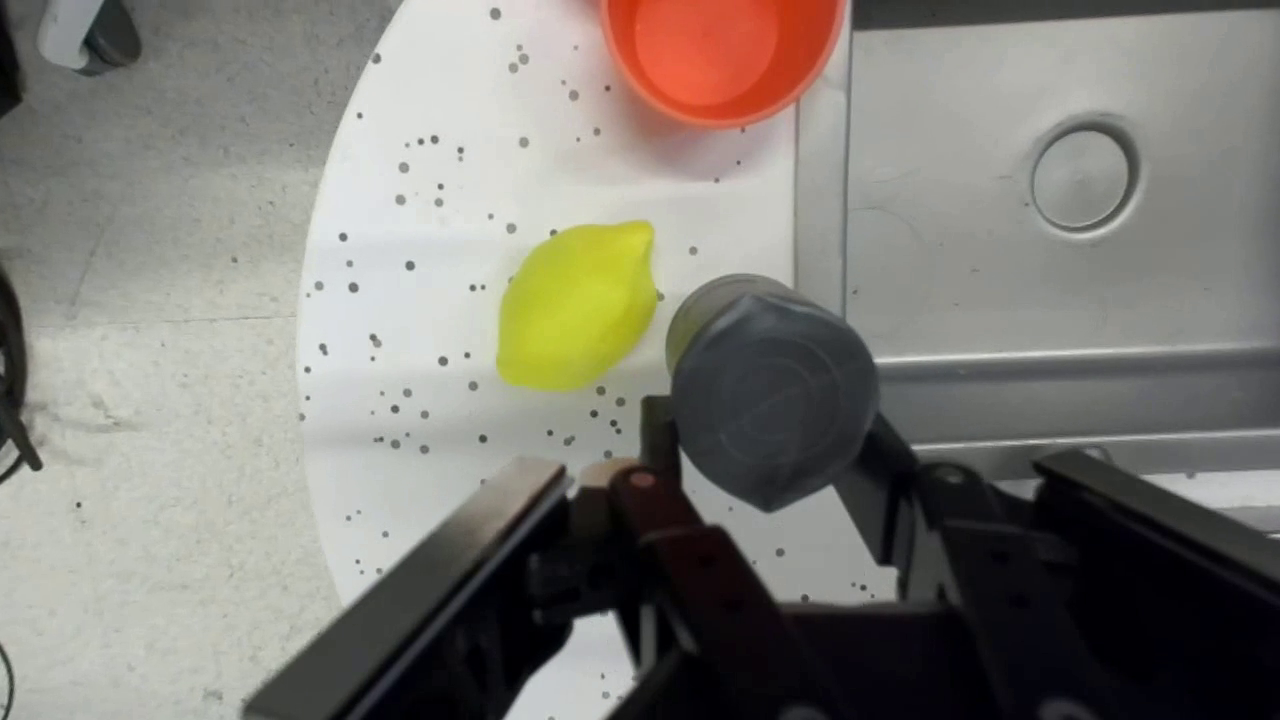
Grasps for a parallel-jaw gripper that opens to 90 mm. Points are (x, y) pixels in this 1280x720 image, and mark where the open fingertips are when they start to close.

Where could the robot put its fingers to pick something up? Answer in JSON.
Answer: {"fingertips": [[490, 248], [668, 354]]}

